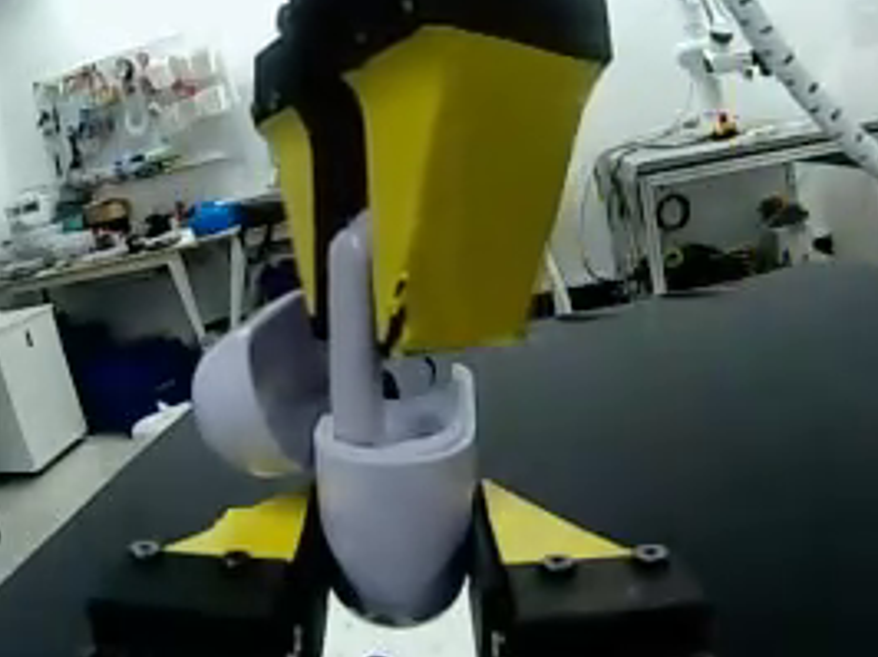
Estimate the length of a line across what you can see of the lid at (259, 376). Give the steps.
True span ≈ 2.9 cm
Endpoints: (259, 311), (259, 477)
Span in the image = 477 - 311 = 166 px
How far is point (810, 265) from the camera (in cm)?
64.2
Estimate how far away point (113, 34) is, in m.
3.27
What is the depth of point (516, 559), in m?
0.08
